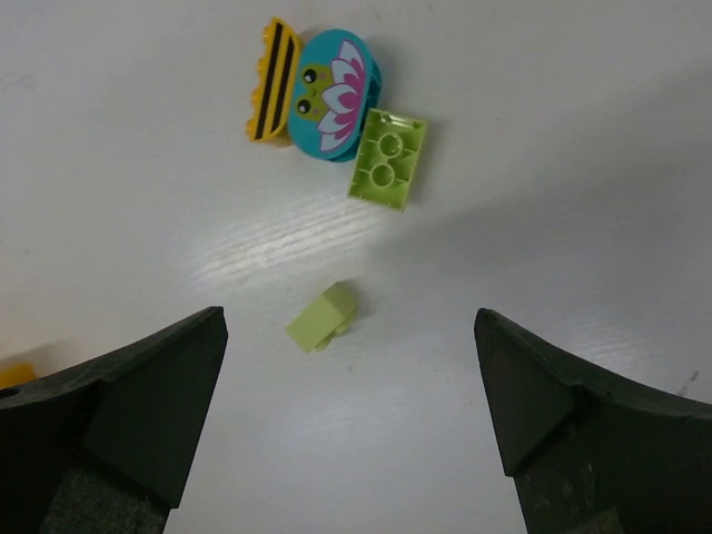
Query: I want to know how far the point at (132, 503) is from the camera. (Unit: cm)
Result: 9.2 cm
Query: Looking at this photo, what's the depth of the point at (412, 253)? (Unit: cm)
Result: 25.4 cm
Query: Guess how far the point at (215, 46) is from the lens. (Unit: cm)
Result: 25.8 cm
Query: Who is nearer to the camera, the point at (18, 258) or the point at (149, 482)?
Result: The point at (149, 482)
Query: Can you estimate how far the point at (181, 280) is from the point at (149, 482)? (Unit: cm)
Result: 20.5 cm
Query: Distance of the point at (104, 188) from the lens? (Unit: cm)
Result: 28.8 cm
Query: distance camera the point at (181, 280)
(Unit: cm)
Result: 28.6 cm
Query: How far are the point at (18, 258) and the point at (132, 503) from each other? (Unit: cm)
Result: 30.1 cm
